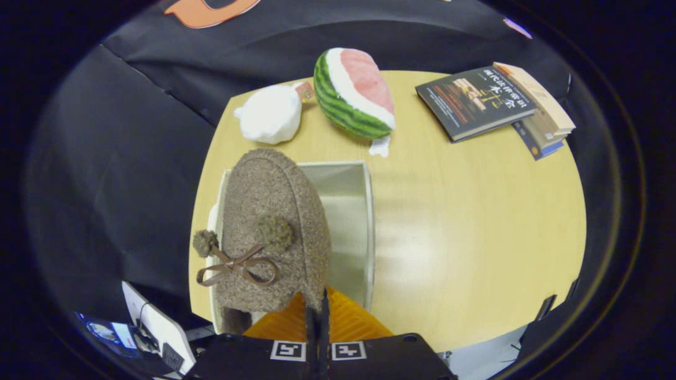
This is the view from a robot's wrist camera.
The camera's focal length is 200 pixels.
Along the viewing direction, how far away is the watermelon-slice plush at (356,93)? (Unit: centimetres) 31.0
Depth to the surface at (346,282), please. (Unit: centimetres) 30.4
Which is the closer of the two, the surface at (441,70) or the yellow wooden table at (467,224)? yellow wooden table at (467,224)
Based on this photo, what's the distance between the yellow wooden table at (467,224) and the watermelon-slice plush at (356,93)? (Unit: centimetres) 33.3
What distance separates the surface at (224,80) from the camera? (Unit: centimetres) 55.9
The surface at (277,75) and the surface at (399,274): which is further from the camera? surface at (277,75)
Camera-to-surface at (462,170) range? (Unit: centimetres) 34.9
